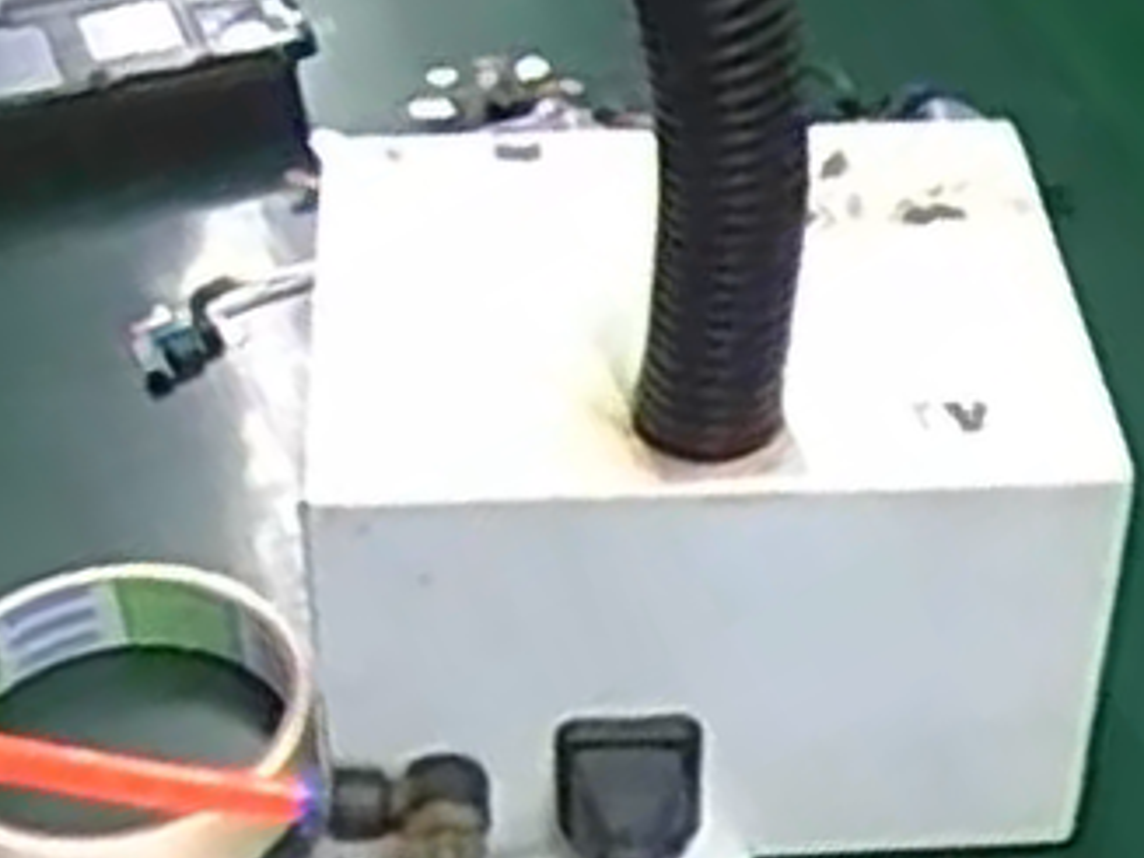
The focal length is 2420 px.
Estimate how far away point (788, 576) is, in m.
0.47
